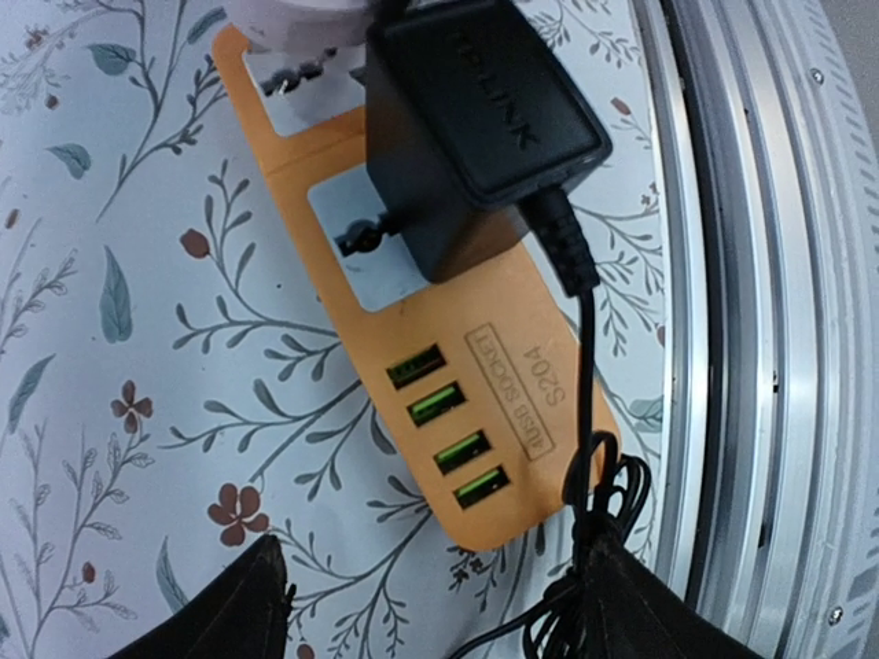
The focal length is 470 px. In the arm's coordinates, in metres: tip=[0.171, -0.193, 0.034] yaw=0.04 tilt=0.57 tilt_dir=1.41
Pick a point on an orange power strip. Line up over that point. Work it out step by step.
Orange power strip: at (469, 371)
Going straight down, the gripper lands at: (421, 518)
Offset right in the image ≈ 0.008 m
Offset up in the image ≈ 0.043 m
Image right, in the arm's axes = (cos(yaw), sin(yaw)) = (cos(0.04), sin(0.04)) = (0.999, 0.040)
Image up, in the arm's axes = (-sin(yaw), cos(yaw)) = (-0.040, 0.999)
Move = offset right × image right + offset up × image up = 0.008 × (0.999, 0.040) + 0.043 × (-0.040, 0.999) = (0.006, 0.043) m
Target = tip + move = (0.171, -0.193) + (0.006, 0.043) = (0.177, -0.150) m
Length of the move = √(0.006² + 0.043²) = 0.043 m
Lined up already (within 0.02 m)? 0.043 ≥ 0.02, so no
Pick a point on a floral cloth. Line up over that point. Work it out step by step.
Floral cloth: at (187, 415)
Going straight down, the gripper lands at: (421, 518)
Offset right in the image ≈ -0.070 m
Offset up in the image ≈ 0.029 m
Image right, in the arm's axes = (cos(yaw), sin(yaw)) = (cos(0.04), sin(0.04)) = (0.999, 0.040)
Image up, in the arm's axes = (-sin(yaw), cos(yaw)) = (-0.040, 0.999)
Move = offset right × image right + offset up × image up = -0.070 × (0.999, 0.040) + 0.029 × (-0.040, 0.999) = (-0.071, 0.026) m
Target = tip + move = (0.171, -0.193) + (-0.071, 0.026) = (0.100, -0.167) m
Length of the move = √((-0.071)² + 0.026²) = 0.076 m
Lined up already (within 0.02 m)? 0.076 ≥ 0.02, so no
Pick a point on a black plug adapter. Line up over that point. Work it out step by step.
Black plug adapter: at (481, 122)
Going straight down, the gripper lands at: (421, 518)
Offset right in the image ≈ 0.000 m
Offset up in the image ≈ 0.076 m
Image right, in the arm's axes = (cos(yaw), sin(yaw)) = (cos(0.04), sin(0.04)) = (0.999, 0.040)
Image up, in the arm's axes = (-sin(yaw), cos(yaw)) = (-0.040, 0.999)
Move = offset right × image right + offset up × image up = 0.000 × (0.999, 0.040) + 0.076 × (-0.040, 0.999) = (-0.003, 0.076) m
Target = tip + move = (0.171, -0.193) + (-0.003, 0.076) = (0.168, -0.117) m
Length of the move = √((-0.003)² + 0.076²) = 0.076 m
Lined up already (within 0.02 m)? 0.076 ≥ 0.02, so no
